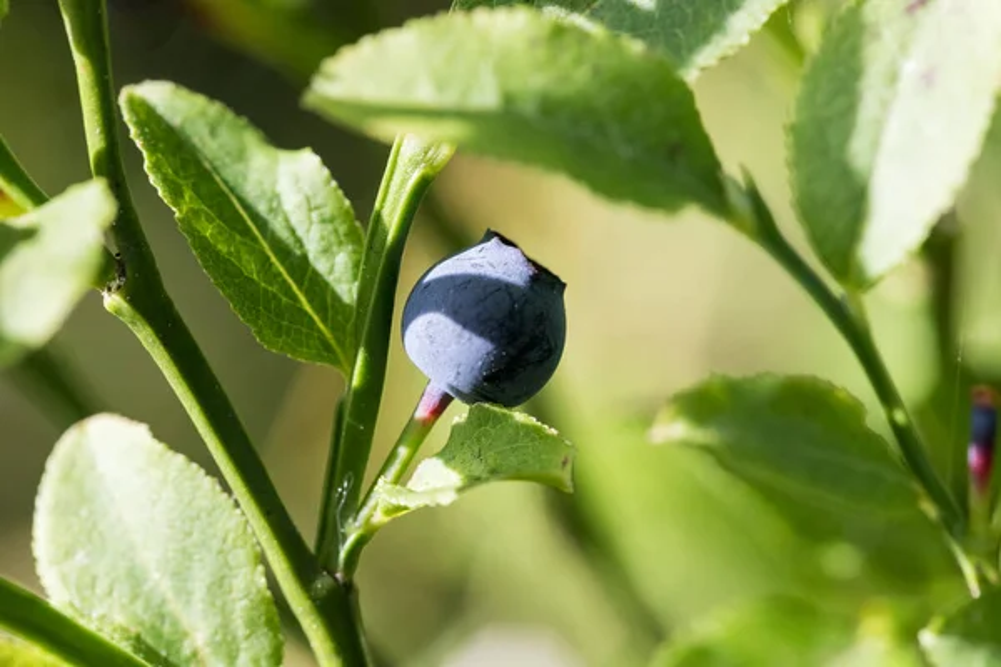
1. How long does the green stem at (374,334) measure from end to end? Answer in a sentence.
Along its longest axis, the green stem at (374,334) measures 0.8 in.
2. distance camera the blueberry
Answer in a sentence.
The camera's distance to the blueberry comes out to 3.4 in.
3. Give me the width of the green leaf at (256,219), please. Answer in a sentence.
The green leaf at (256,219) has a width of 0.3 in.
